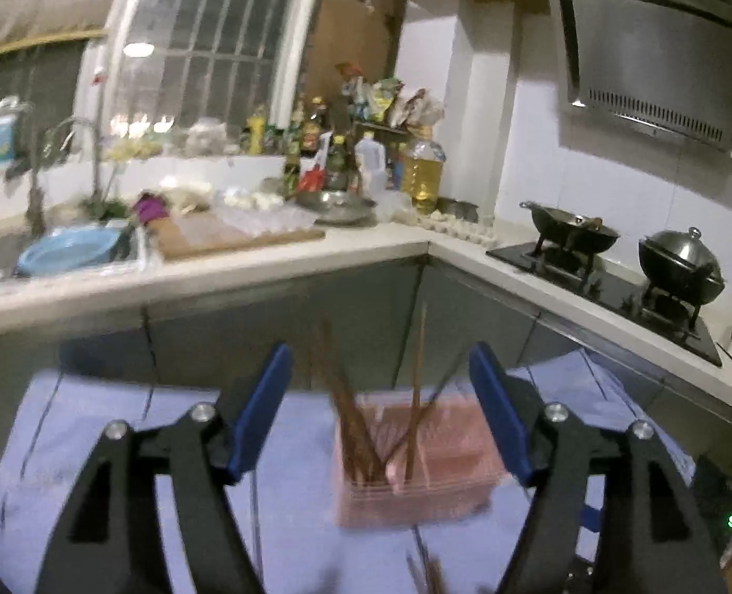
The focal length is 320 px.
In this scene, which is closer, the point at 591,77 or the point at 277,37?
the point at 591,77

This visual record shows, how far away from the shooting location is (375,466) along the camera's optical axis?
28.8 centimetres

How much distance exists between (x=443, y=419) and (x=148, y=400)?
0.381 metres

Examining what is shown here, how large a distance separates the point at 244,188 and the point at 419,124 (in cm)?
67.2

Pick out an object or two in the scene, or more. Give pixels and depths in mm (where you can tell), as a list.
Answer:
- pink slotted utensil basket [416, 470]: 284 mm
- blue bowl [68, 253]
- blue checked cloth [68, 444]
- L-shaped kitchen counter [322, 255]: 679 mm
- cutting board [228, 237]: 633 mm

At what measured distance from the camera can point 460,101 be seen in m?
1.096

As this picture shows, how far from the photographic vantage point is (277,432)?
1.237 ft

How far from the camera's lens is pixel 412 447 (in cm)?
29.4

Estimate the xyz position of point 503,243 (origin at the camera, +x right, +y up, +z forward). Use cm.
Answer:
(45.5, 17.5, 99.5)

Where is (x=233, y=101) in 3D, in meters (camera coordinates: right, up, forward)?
(-0.537, 0.757, 1.030)

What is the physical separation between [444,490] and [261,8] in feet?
5.141

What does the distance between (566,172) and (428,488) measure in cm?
120.9

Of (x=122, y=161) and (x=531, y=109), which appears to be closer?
(x=122, y=161)

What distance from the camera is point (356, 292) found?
31.65 inches

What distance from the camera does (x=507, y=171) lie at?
1177mm

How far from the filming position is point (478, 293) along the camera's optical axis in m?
0.826

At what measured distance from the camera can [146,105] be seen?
79.0 cm

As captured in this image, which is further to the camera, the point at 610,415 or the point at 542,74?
the point at 542,74
